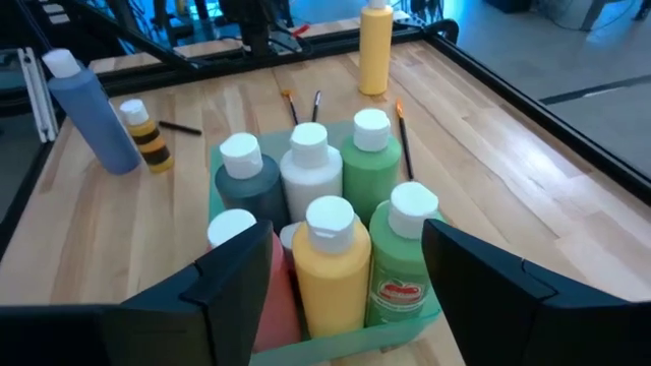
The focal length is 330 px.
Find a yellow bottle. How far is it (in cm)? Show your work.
Position in the image: (332, 266)
Edges: (295, 267), (369, 267)
Size in pixels = 369 - 295 = 74 px
Real size: about 4.5 cm
Depth = focal length * real size / size in pixels = 330 * 4.5 / 74 = 20.1 cm
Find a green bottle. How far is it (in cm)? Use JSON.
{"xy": [400, 266], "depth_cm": 20.1}
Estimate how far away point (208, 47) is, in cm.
74.4
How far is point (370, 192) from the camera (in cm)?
26.9
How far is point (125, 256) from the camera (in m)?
0.366
